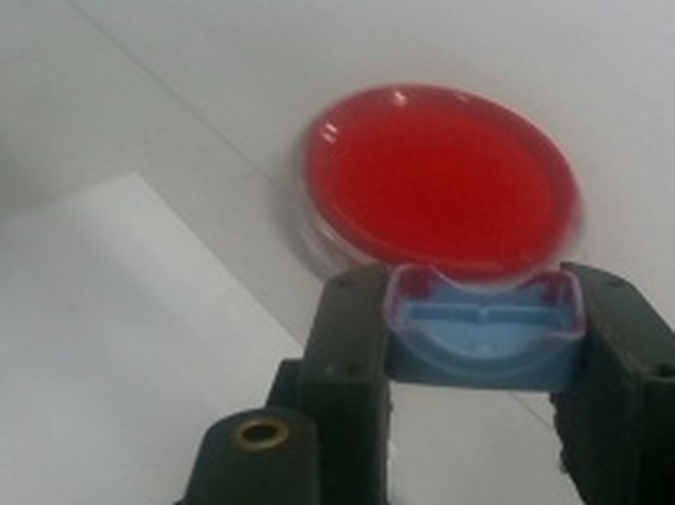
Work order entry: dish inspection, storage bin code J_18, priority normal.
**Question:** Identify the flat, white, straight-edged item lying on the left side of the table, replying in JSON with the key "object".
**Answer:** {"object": "sheet of paper"}

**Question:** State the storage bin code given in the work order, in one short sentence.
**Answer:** The storage bin code is J_18.

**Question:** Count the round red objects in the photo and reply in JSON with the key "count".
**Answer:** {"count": 1}

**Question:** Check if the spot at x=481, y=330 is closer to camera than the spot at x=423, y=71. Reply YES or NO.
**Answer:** YES.

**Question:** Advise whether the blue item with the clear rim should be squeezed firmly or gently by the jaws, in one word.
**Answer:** Gently

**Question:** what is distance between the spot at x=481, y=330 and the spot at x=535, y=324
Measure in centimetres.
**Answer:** 0.7

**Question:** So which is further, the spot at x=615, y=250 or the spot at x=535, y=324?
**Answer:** spot at x=615, y=250

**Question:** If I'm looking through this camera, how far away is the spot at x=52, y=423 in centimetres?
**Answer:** 14.3

